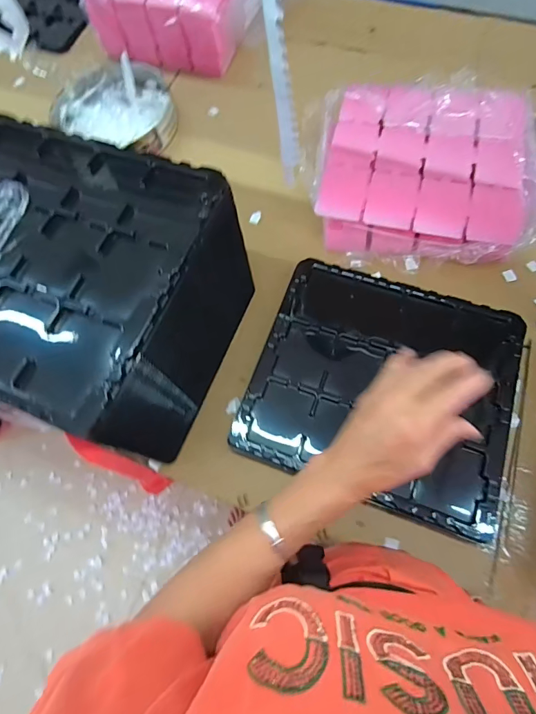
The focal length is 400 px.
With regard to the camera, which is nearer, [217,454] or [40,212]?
[40,212]

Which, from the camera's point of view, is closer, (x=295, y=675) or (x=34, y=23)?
(x=295, y=675)

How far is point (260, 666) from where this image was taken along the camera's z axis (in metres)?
0.210

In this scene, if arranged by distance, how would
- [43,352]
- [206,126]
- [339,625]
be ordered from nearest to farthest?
[339,625] < [43,352] < [206,126]

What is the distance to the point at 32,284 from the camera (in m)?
0.463

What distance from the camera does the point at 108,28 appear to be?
0.904 metres

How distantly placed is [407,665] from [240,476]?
425mm

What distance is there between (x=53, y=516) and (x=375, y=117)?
152.2 centimetres

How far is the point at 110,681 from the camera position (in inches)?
9.71

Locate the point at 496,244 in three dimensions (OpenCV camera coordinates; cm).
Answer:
(36.7, -18.1, 62.4)

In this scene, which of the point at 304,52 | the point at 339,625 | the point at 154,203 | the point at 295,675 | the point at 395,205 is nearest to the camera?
the point at 295,675

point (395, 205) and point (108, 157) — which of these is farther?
point (395, 205)

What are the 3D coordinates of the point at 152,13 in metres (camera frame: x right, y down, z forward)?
(-0.257, -0.767, 0.850)

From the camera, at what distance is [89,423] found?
394 mm

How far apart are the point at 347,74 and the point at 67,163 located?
0.833 m

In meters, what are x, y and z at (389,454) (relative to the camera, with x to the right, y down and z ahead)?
(0.100, 0.078, 0.333)

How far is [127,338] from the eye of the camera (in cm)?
42.0

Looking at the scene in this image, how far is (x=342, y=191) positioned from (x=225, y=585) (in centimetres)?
57.8

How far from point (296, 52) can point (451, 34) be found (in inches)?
14.51

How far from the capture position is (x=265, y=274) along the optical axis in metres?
0.715

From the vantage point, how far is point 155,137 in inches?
32.80

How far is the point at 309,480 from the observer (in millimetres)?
369

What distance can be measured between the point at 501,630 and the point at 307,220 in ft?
2.188
